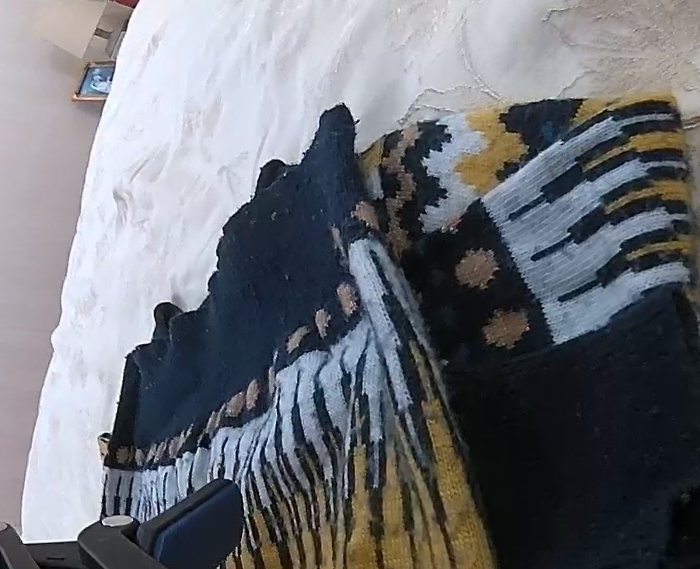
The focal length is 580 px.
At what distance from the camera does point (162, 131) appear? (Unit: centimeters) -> roughly 58.1 centimeters
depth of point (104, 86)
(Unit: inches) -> roughly 69.8 inches
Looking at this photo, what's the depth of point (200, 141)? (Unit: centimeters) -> roughly 45.3 centimeters
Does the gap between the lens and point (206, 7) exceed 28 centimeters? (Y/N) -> Y
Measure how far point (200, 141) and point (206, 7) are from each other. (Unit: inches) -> roughly 8.8 inches
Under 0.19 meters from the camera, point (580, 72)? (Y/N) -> Y
